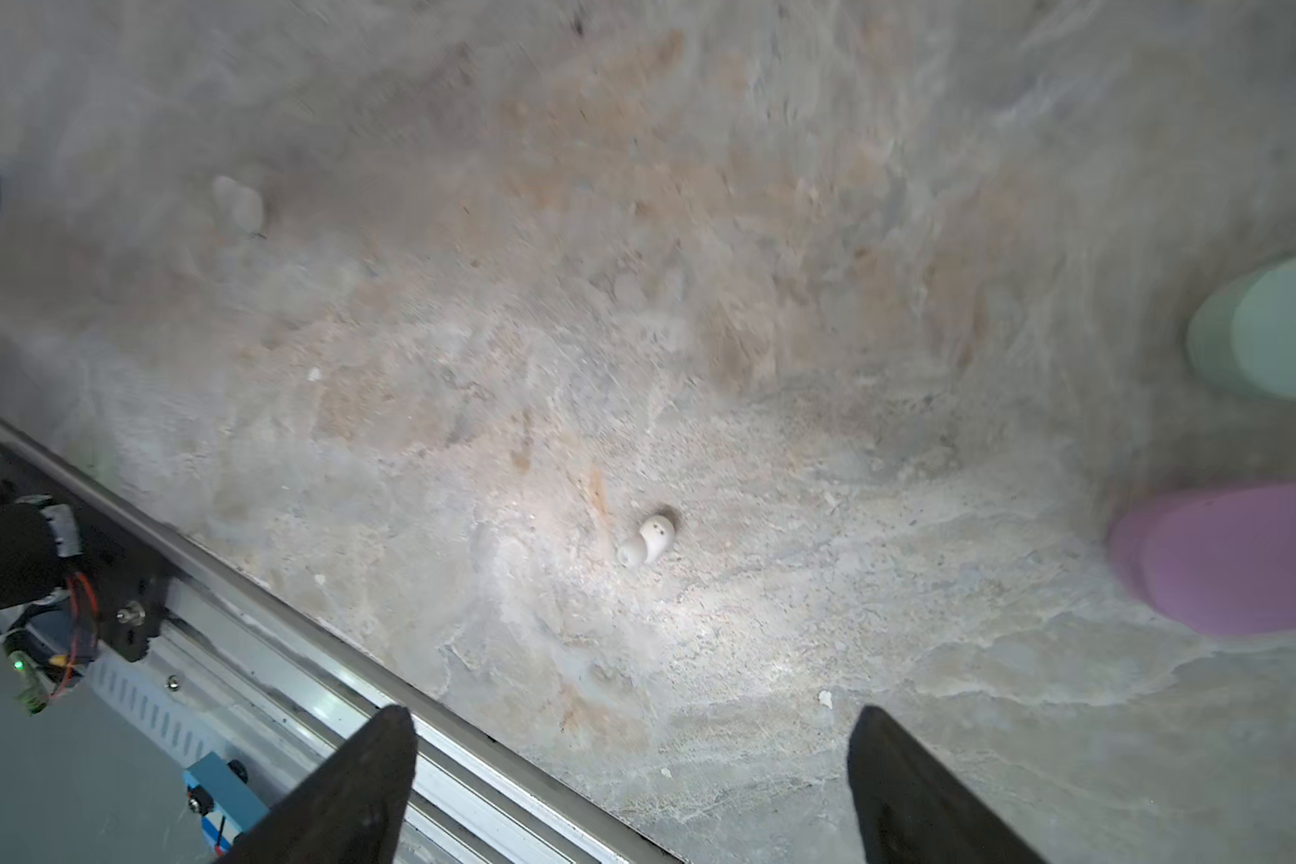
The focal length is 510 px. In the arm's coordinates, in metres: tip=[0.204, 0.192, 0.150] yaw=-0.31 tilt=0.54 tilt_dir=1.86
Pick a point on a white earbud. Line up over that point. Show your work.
White earbud: at (649, 540)
Going straight down, the gripper lands at: (715, 557)
Offset right in the image: about -0.028 m
Offset up in the image: about 0.008 m
Image right, in the arm's axes = (cos(yaw), sin(yaw)) = (cos(-0.31), sin(-0.31)) = (0.952, -0.305)
Image up, in the arm's axes = (-sin(yaw), cos(yaw)) = (0.305, 0.952)
Move = offset right * image right + offset up * image up = -0.028 * (0.952, -0.305) + 0.008 * (0.305, 0.952) = (-0.024, 0.016) m
New position = tip + move = (0.204, 0.192) + (-0.024, 0.016) = (0.180, 0.208) m
Length of the move = sqrt((-0.024)^2 + 0.016^2) = 0.029 m
Already lined up (within 0.02 m)? 0.029 >= 0.02, so no
